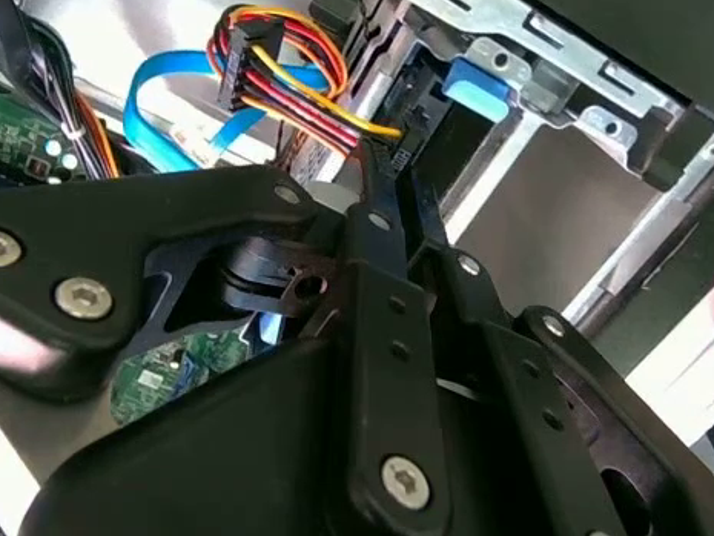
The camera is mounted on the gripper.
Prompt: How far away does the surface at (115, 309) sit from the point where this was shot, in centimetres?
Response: approximately 7.4cm

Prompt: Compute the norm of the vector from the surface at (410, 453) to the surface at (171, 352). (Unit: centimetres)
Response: approximately 31.3cm

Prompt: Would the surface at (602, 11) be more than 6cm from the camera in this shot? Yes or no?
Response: yes

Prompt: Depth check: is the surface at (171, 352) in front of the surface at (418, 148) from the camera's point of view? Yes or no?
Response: no

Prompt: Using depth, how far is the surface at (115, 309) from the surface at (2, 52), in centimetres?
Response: approximately 15.5cm

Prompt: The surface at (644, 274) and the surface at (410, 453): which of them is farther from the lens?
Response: the surface at (644, 274)

